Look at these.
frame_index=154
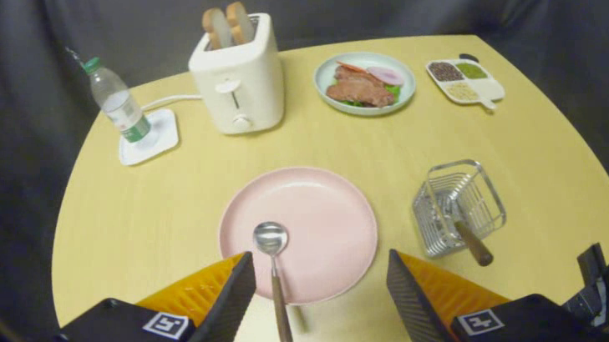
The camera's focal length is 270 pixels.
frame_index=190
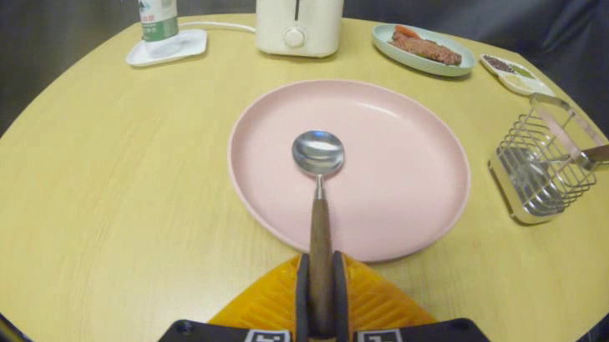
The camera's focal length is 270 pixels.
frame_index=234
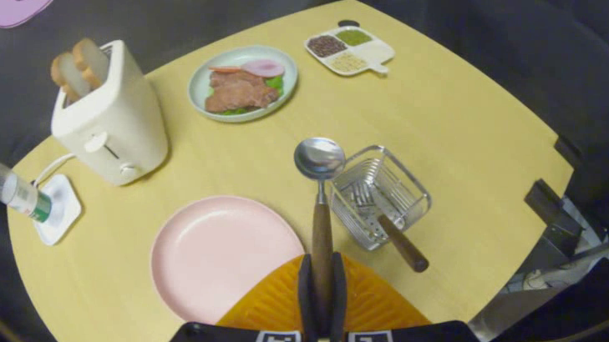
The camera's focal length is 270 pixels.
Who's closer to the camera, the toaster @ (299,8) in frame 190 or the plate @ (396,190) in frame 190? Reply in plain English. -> The plate is in front.
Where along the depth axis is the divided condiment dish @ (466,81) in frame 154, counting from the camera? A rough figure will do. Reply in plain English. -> 499 millimeters from the camera.
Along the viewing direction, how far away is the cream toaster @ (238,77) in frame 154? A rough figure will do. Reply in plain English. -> Roughly 362 millimeters from the viewpoint.
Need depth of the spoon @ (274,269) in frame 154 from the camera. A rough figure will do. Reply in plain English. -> The depth is 313 millimeters.
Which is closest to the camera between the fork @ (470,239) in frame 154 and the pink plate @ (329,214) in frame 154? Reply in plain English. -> The nearer one is the fork.
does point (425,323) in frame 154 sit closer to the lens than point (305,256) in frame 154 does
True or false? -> True.
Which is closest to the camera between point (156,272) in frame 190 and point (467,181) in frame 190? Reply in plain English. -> Point (156,272) in frame 190, by the look of it.
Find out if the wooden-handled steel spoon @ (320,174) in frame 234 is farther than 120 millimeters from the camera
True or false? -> True.
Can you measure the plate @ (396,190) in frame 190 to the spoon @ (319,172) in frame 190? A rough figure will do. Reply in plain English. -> My estimate is 67 millimeters.
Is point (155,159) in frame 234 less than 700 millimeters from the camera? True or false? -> True.
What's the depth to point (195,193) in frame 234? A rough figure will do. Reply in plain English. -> Somewhere near 371 millimeters.
